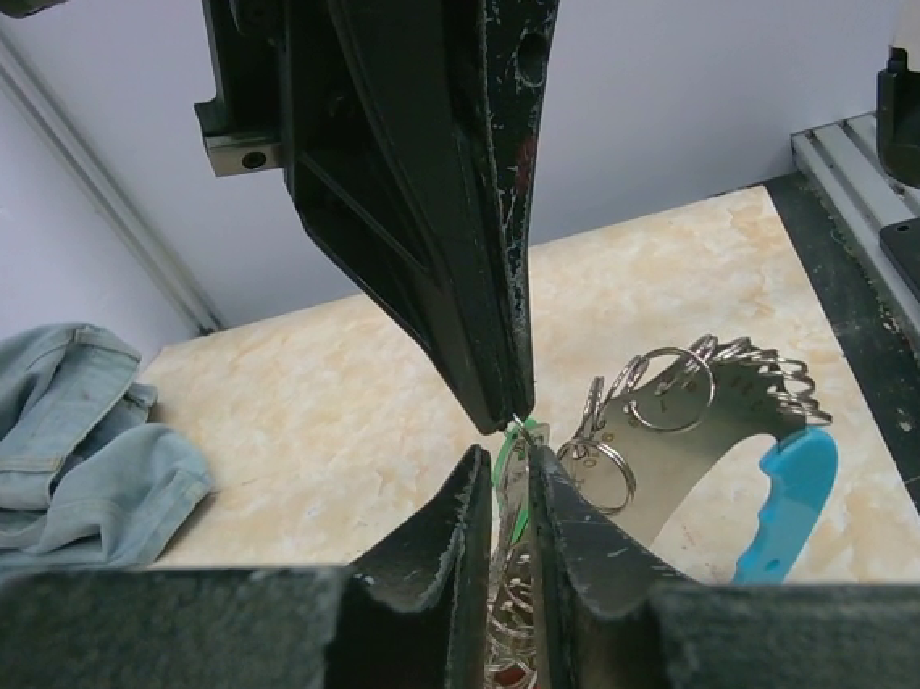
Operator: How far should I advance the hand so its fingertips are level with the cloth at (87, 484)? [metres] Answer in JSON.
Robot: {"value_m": 0.153}
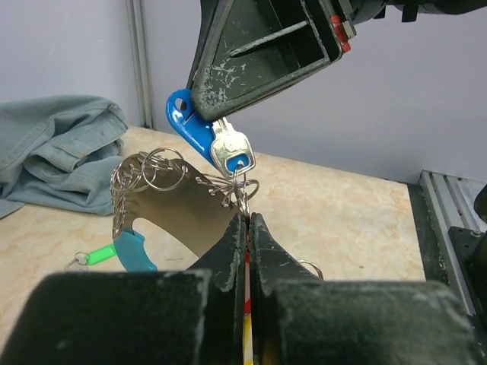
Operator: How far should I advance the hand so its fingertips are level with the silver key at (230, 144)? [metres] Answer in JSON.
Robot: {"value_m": 0.022}
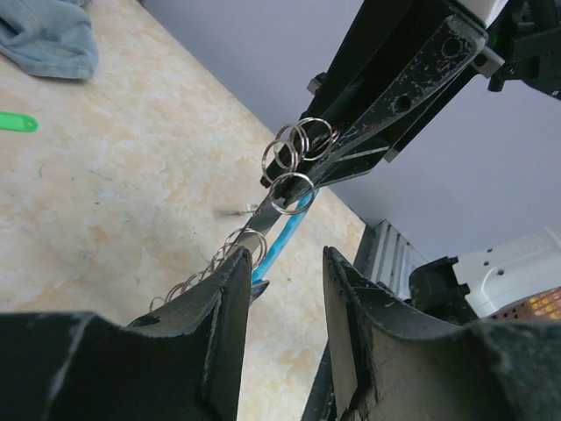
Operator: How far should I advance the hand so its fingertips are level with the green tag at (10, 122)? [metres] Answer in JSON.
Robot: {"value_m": 0.203}
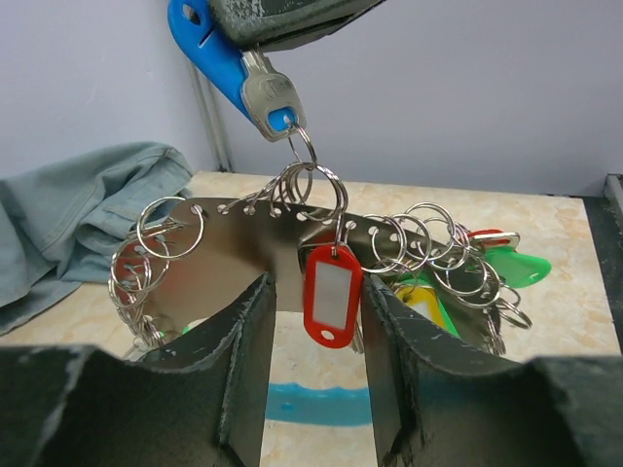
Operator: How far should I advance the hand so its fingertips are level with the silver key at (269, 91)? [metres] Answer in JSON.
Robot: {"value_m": 0.022}
